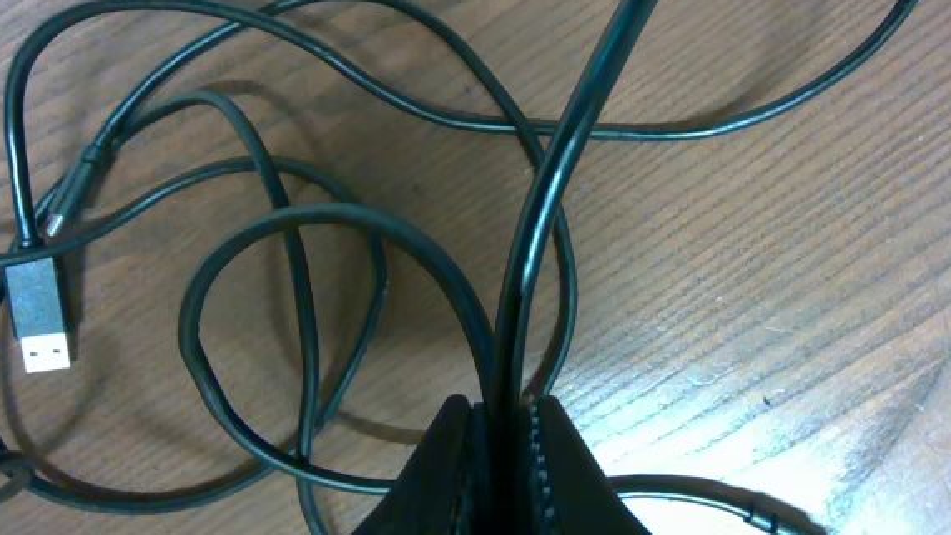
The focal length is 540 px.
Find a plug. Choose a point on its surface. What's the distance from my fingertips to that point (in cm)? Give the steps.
Where the fingertips would meet: at (498, 428), depth ≈ 9.5 cm
Plug: at (32, 288), depth ≈ 18.1 cm
Forward = object depth − fingertip depth = 18.1 − 9.5 = 8.6 cm
Right of the fingertips ≈ -15.9 cm
Down from the fingertips ≈ -1.6 cm
Straight-line distance = √(forward² + right² + down²) = √(8.6² + (-15.9)² + (-1.6)²) = 18.1 cm
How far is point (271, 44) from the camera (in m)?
0.196
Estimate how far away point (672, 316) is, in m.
0.178
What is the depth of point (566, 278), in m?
0.180
